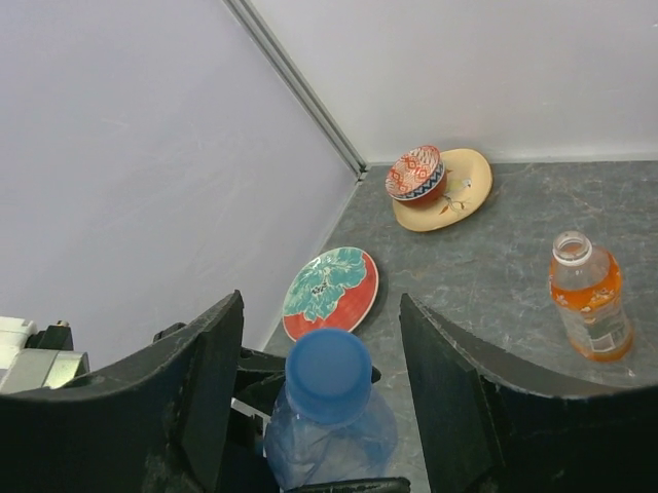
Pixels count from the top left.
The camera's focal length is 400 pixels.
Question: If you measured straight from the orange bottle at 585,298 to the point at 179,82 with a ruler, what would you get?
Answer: approx 70.1 cm

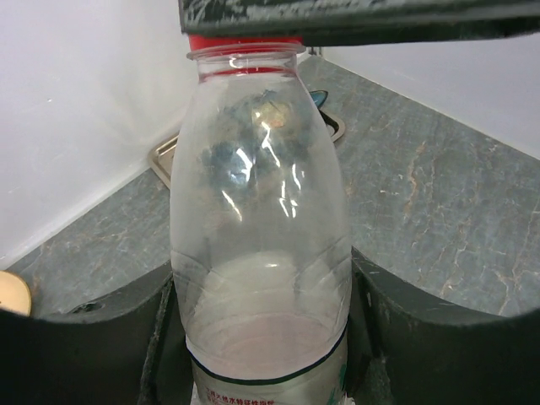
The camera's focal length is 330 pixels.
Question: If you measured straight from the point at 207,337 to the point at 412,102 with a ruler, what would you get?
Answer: approx 71.8 cm

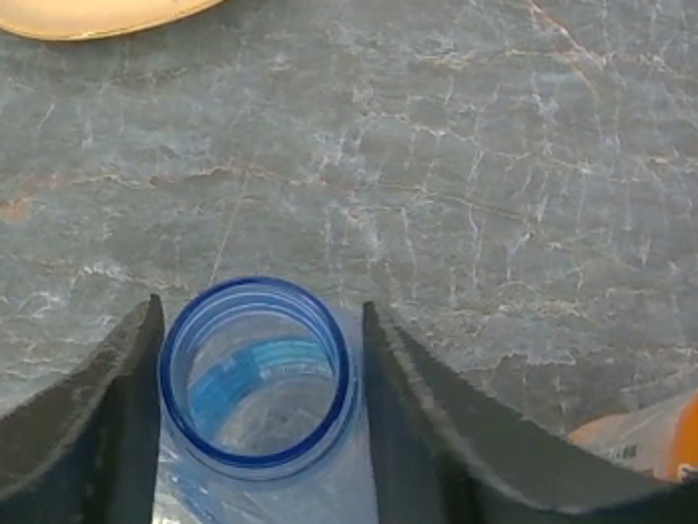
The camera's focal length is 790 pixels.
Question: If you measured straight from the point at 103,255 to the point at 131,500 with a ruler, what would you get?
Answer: approx 26.3 cm

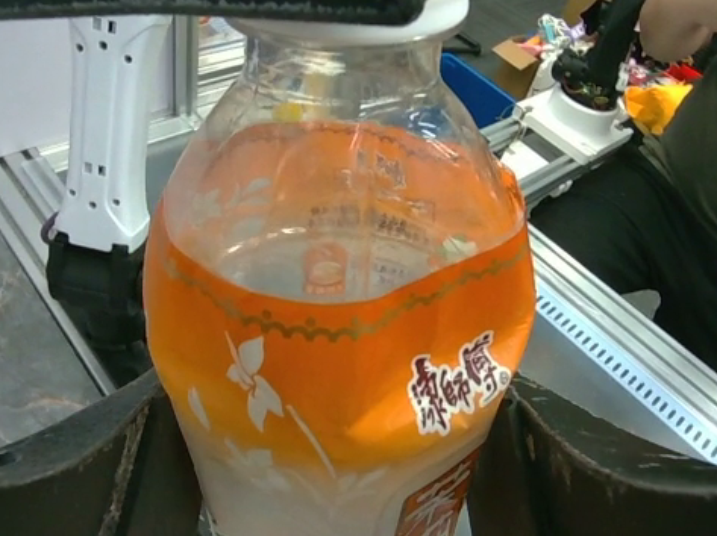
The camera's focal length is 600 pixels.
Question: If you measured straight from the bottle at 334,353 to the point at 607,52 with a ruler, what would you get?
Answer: approx 95.7 cm

